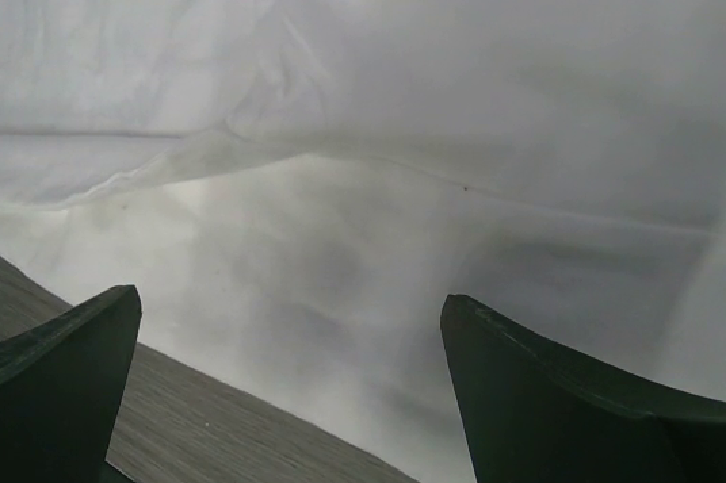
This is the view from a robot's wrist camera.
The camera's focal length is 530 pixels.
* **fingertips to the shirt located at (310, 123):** 61 millimetres
